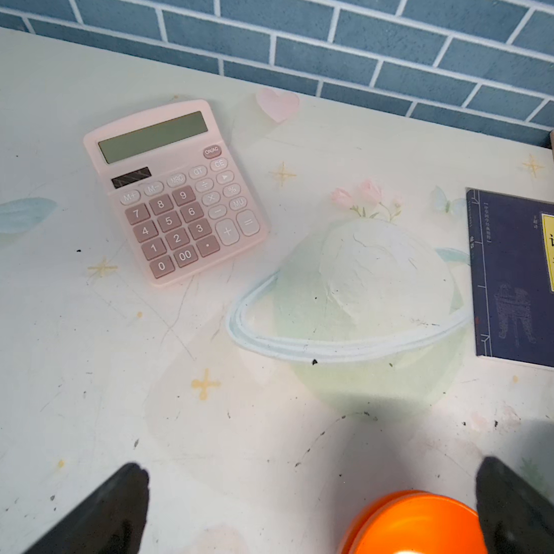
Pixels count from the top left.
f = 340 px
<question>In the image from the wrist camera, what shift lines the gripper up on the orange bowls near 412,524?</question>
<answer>right 7.4 centimetres / down 17.2 centimetres</answer>
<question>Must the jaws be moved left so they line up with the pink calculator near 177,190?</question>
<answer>yes</answer>
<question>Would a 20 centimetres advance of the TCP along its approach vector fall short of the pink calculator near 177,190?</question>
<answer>yes</answer>
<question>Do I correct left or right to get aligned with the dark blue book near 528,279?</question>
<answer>right</answer>
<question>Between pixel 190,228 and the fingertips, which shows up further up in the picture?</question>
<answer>pixel 190,228</answer>
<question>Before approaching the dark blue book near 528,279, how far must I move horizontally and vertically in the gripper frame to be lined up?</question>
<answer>right 23.7 centimetres / down 8.5 centimetres</answer>
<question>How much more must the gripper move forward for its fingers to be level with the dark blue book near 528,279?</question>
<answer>26.2 centimetres</answer>
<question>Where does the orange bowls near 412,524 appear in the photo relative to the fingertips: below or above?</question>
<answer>below</answer>
